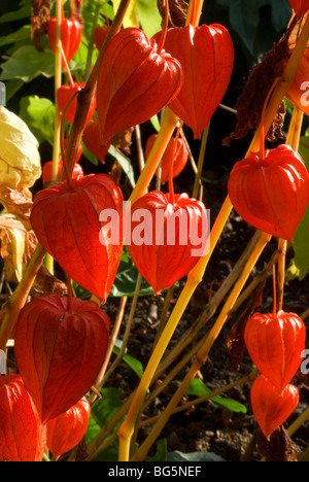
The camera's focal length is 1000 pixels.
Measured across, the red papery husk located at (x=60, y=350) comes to 4.1cm.
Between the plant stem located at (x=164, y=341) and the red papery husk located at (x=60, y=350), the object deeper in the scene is the plant stem.
